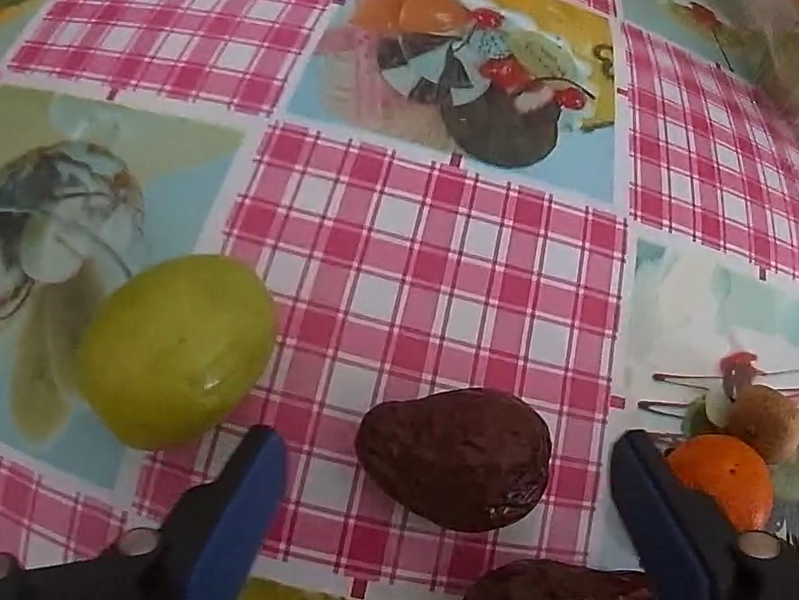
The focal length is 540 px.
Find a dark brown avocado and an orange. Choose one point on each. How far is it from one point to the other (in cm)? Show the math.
Dark brown avocado: pixel (454, 470), depth ≈ 11.4 cm
Orange: pixel (721, 479), depth ≈ 12.3 cm
Gap in the image plane ≈ 7.1 cm
Depth gap = 12.3 - 11.4 = 0.9 cm
Total distance = sqrt(gap in the image plane^2 + depth gap^2) = sqrt(7.1^2 + 0.9^2) = 7.2 cm
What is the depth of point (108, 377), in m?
0.10
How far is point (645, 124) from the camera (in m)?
0.20
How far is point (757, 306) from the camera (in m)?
0.18
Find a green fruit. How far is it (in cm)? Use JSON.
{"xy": [175, 351], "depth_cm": 10.0}
